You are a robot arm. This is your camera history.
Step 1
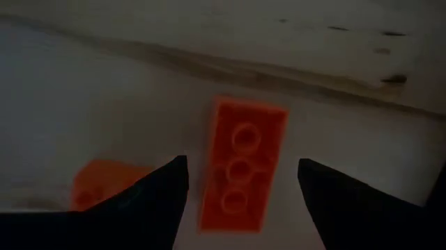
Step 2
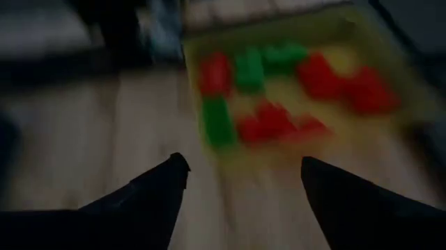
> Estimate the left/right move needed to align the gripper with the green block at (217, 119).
Left 1.9 cm.
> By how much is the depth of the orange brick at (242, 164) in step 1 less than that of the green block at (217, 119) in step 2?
17.9 cm.
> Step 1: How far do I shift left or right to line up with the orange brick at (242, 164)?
Left 0.2 cm.
